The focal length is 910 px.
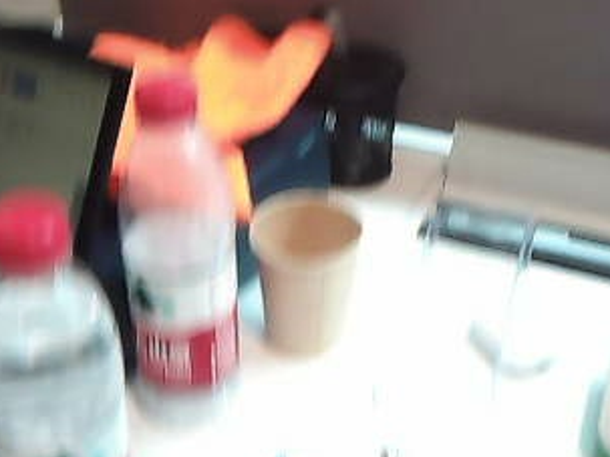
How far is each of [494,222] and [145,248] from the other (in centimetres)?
35.4

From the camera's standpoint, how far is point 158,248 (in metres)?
0.476

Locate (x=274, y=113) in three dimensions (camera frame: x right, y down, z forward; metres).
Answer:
(-0.022, -0.085, 0.673)

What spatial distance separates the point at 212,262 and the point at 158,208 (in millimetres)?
44

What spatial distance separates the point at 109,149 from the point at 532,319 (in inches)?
13.07

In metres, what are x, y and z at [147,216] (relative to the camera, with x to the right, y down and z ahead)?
(-0.082, -0.006, 0.471)

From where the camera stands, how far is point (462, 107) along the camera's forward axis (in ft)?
2.608

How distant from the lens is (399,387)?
593 millimetres

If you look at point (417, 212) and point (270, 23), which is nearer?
point (417, 212)

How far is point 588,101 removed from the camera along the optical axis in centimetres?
74.7

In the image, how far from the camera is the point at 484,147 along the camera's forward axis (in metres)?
0.772

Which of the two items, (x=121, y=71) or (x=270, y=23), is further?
(x=270, y=23)

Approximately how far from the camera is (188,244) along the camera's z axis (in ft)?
1.566

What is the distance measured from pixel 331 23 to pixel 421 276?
0.241 m

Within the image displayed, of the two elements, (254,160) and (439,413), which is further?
(254,160)

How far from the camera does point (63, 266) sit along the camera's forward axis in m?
0.360

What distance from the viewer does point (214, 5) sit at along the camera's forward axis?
0.833 m

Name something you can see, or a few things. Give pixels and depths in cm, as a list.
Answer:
- paper cup [305, 268]: 55.7 cm
